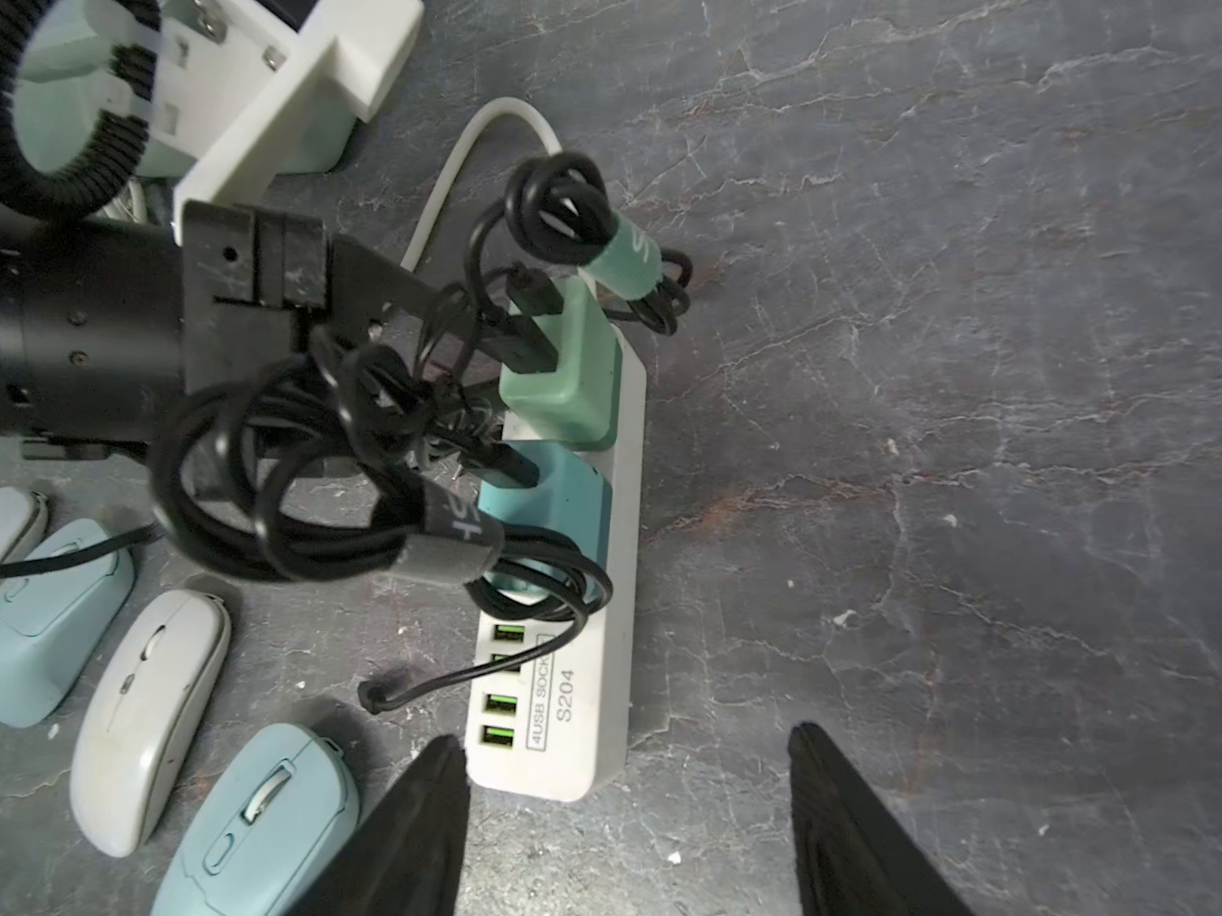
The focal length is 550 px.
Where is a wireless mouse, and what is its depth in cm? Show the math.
Position in the image: (155, 687)
Edges: (93, 697), (192, 738)
Size in the image = √((192 − 93)² + (738 − 697)²) = 107 px
Actual size ≈ 5.1 cm
Distance = focal length × actual size ÷ size in the image = 550 × 5.1 ÷ 107 = 26.2 cm
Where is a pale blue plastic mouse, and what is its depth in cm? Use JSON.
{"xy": [41, 623], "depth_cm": 28.1}
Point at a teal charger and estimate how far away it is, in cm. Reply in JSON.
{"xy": [565, 505], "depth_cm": 15.4}
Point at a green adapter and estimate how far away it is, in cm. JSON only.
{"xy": [565, 400], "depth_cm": 15.8}
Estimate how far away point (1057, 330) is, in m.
0.19
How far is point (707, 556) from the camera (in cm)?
21.0
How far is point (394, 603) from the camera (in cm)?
25.1
